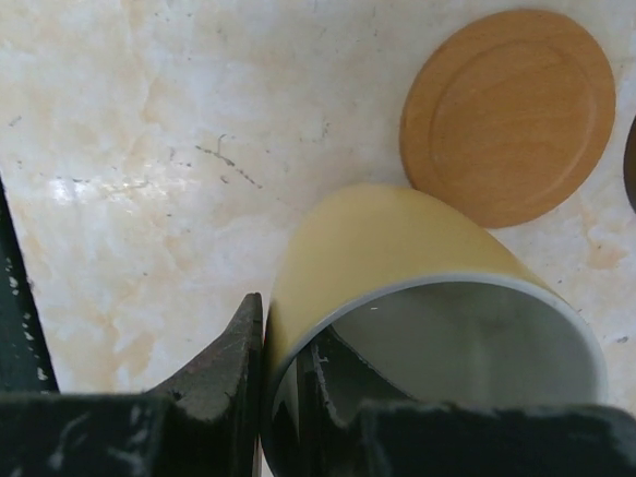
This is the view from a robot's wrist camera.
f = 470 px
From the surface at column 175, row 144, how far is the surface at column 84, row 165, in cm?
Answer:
Approximately 3.9 centimetres.
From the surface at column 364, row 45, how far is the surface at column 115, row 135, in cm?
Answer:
Approximately 10.7 centimetres.
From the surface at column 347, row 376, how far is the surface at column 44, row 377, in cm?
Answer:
Approximately 21.1 centimetres.
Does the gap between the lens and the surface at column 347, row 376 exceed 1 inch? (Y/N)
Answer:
Y.
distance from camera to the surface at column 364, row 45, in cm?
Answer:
Approximately 18.5 centimetres.
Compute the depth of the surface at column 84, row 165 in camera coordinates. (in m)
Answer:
Approximately 0.192 metres.
